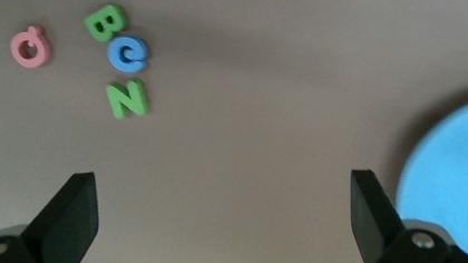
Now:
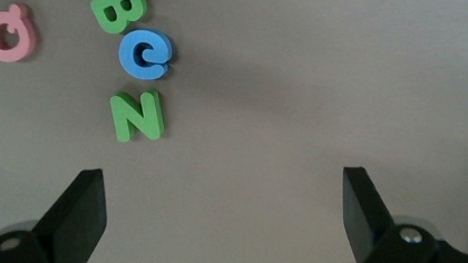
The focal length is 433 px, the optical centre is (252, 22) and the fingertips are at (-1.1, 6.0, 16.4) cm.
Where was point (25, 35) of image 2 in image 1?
[41, 47]
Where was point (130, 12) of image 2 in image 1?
[113, 25]
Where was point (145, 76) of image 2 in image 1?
[129, 69]
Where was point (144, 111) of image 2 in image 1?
[131, 95]
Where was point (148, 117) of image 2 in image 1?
[135, 99]
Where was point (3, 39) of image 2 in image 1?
[27, 51]
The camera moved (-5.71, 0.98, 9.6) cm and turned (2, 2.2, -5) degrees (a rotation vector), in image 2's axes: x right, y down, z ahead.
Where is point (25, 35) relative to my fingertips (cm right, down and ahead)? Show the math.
Match in image 1: (41, 47)
Lens distortion: small
Corrected for the turn = (41, 47) rotated by (-2, -2.2, 5) degrees = (18, 43)
Parallax in y = 43 - 35 = 8 px, too small to triangulate
Depth by eye ~ 27.1 cm
Right of the camera ~ -14.4 cm
Down from the camera ~ 0.8 cm
From the fingertips = (right, down, depth) - fingertips = (-14.4, 0.8, 27.1) - (-1.1, 6.0, 16.4) = (-13.3, -5.2, 10.7) cm
Would closing now pinch that exact spot? no
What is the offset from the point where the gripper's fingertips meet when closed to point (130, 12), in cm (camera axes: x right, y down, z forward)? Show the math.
Match in image 1: (113, 25)
Lens distortion: small
Corrected for the turn = (113, 25) rotated by (-2, -2.2, 5) degrees = (94, 27)
Parallax in x = 94 - 130 = -36 px
Pixels from centre = 94 - 252 = -158 px
Depth = (focal length * move right - pixels from centre * move ahead) / parallax = (433 * (-5.71) - (-158) * 9.6) / (-36) = (-2472.43 - (-1516.8)) / (-36) = -955.63 / (-36) = 26.5 cm
Right of the camera = (x - centre x) * depth / focal length = (130 - 252) * 26.5 / 433 = -7.5 cm
Down from the camera = (y - centre y) * depth / focal length = (12 - 22) * 26.5 / 433 = -0.6 cm
From the fingertips = (right, down, depth) - fingertips = (-7.5, -0.6, 26.5) - (-1.1, 6.0, 16.4) = (-6.4, -6.6, 10.1) cm
Would closing now pinch that exact spot? no
